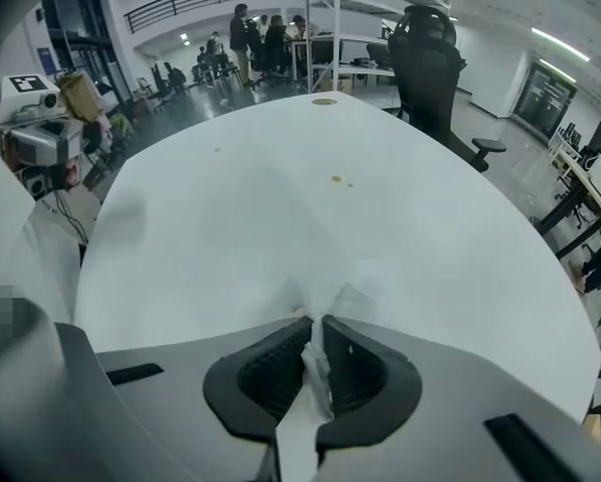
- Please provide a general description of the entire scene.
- A gripper holds a piece of crumpled, white, tissue-like material over a white table marked with a few brownish spots. Beyond the table stands a black office chair, and several people are gathered in the background of a bright, spacious indoor area. Various pieces of equipment and other items are visible on the left side.
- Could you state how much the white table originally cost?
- The original cost of the table cannot be determined from the photo.
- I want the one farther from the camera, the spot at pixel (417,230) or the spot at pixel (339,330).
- the spot at pixel (417,230)
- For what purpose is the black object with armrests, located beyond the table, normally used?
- It is an office chair, which is normally used for sitting at a desk or table.
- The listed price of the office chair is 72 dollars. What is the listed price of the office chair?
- 72 dollars.
